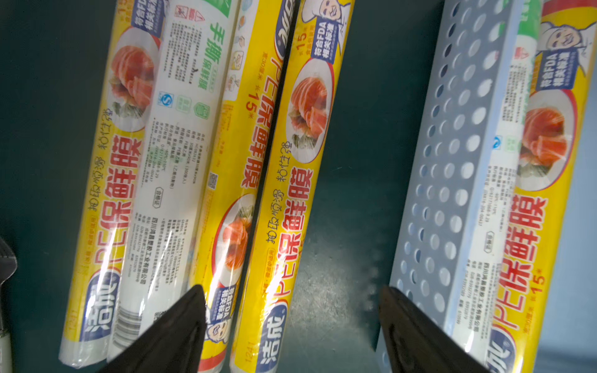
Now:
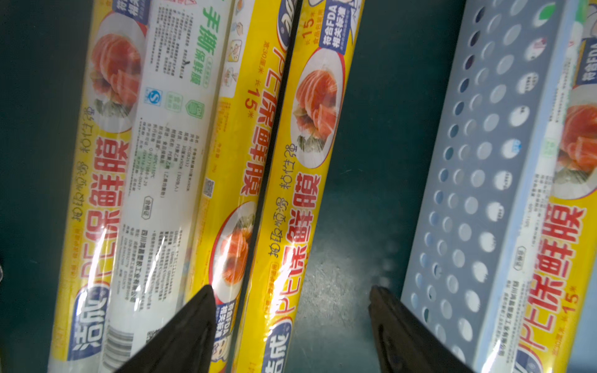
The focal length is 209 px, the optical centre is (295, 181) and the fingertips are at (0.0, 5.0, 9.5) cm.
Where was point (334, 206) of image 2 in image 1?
[326, 200]
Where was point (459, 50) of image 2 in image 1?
[435, 61]
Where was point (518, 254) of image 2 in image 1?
[487, 238]
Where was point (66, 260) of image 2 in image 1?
[81, 246]
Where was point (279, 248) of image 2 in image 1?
[276, 235]
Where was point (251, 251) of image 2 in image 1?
[250, 239]
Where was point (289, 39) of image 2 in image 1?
[285, 51]
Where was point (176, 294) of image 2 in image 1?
[180, 280]
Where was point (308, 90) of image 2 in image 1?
[301, 94]
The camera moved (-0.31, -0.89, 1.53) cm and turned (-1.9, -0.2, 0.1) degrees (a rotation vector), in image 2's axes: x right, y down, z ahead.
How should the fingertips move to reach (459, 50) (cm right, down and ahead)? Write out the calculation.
Same point in image 1: (435, 61)
Lens distortion: small
Without the rotation = (435, 61) rotated by (1.9, 0.2, -0.1) degrees = (439, 51)
Shift in x = 439 − 459 = -20 px
Pixels from centre = 439 − 295 = 144 px
Depth = (focal length × move right − pixels from centre × move ahead) / shift = (209 × (-0.31) − 144 × 1.53) / (-20) = (-64.79 − 220.32) / (-20) = -285.11 / (-20) = 14.3 cm
Right of the camera ≈ 11.2 cm
Down from the camera ≈ -8.5 cm
From the fingertips = (right, down, depth) − fingertips = (11.2, -8.5, 14.3) − (0.0, 5.0, 9.5) = (11.2, -13.5, 4.8) cm
Is that point where the fingertips would close? no
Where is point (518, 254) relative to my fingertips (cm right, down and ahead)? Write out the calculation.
Same point in image 1: (487, 238)
Lens distortion: small
Without the rotation = (487, 238) rotated by (1.9, 0.2, -0.1) degrees = (487, 230)
Shift in x = 487 − 518 = -31 px
Pixels from centre = 487 − 295 = 192 px
Depth = (focal length × move right − pixels from centre × move ahead) / shift = (209 × (-0.31) − 192 × 1.53) / (-31) = (-64.79 − 293.76) / (-31) = -358.55 / (-31) = 11.6 cm
Right of the camera ≈ 12.4 cm
Down from the camera ≈ 3.8 cm
From the fingertips = (right, down, depth) − fingertips = (12.4, 3.8, 11.6) − (0.0, 5.0, 9.5) = (12.4, -1.2, 2.1) cm
Is that point where the fingertips would close? no
